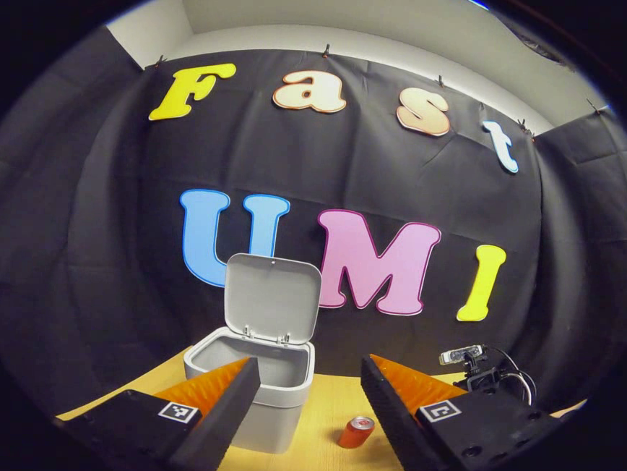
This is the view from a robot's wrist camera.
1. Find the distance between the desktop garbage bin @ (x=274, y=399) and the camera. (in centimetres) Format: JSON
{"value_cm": 24.9}
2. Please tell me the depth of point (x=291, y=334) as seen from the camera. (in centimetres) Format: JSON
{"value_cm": 44.0}
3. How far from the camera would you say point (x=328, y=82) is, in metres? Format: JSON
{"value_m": 0.614}
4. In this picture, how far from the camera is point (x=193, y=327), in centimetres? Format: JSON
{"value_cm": 67.8}
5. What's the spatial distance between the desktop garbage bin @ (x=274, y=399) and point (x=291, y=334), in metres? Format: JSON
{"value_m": 0.194}
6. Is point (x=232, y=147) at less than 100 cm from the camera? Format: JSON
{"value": true}
